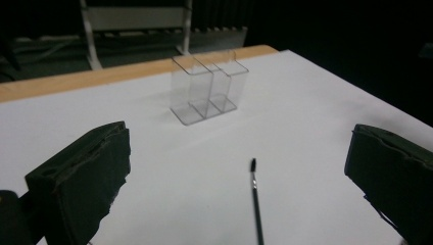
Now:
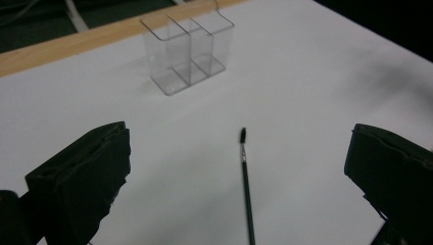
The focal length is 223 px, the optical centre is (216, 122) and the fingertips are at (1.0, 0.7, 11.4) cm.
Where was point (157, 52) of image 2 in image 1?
[179, 88]
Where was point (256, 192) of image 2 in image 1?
[266, 217]
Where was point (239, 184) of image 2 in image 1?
[250, 208]
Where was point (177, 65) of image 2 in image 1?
[195, 101]
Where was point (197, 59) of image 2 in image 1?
[212, 98]
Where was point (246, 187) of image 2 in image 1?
[257, 211]
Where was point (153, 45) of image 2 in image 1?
[177, 81]
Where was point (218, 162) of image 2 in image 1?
[229, 187]
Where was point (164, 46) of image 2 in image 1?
[188, 83]
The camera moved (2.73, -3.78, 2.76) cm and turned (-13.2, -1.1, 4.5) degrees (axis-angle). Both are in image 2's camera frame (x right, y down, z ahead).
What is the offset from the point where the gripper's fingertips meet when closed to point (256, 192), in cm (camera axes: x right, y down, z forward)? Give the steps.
Same point in image 1: (266, 217)
Lens distortion: small
Corrected for the turn = (266, 217) rotated by (13.2, 1.1, -4.5) degrees = (272, 157)
Parallax in y = 157 - 192 = -35 px
Pixels from centre = 157 - 122 = 35 px
Depth = (focal length * move down - pixels from centre * move ahead) / parallax = (223 * (-3.78) - 35 * 2.76) / (-35) = (-842.94 - 96.6) / (-35) = -939.54 / (-35) = 26.8 cm
Right of the camera = (x - centre x) * depth / focal length = (256 - 216) * 26.8 / 223 = 4.8 cm
Down from the camera = (y - centre y) * depth / focal length = (192 - 122) * 26.8 / 223 = 8.4 cm
Offset = (right, down, depth) - fingertips = (4.8, 8.4, 26.8) - (1.0, 0.7, 11.4) = (3.8, 7.7, 15.4) cm
If I closed now, would that point be between the fingertips? no
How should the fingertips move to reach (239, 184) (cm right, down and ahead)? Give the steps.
Same point in image 1: (250, 208)
Lens distortion: small
Corrected for the turn = (250, 208) rotated by (13.2, 1.1, -4.5) degrees = (257, 150)
Parallax in y = 150 - 184 = -34 px
Pixels from centre = 150 - 122 = 28 px
Depth = (focal length * move down - pixels from centre * move ahead) / parallax = (223 * (-3.78) - 28 * 2.76) / (-34) = (-842.94 - 77.28) / (-34) = -920.22 / (-34) = 27.1 cm
Right of the camera = (x - centre x) * depth / focal length = (239 - 216) * 27.1 / 223 = 2.8 cm
Down from the camera = (y - centre y) * depth / focal length = (184 - 122) * 27.1 / 223 = 7.5 cm
Offset = (right, down, depth) - fingertips = (2.8, 7.5, 27.1) - (1.0, 0.7, 11.4) = (1.8, 6.8, 15.7) cm
If I closed now, would that point be between the fingertips? no
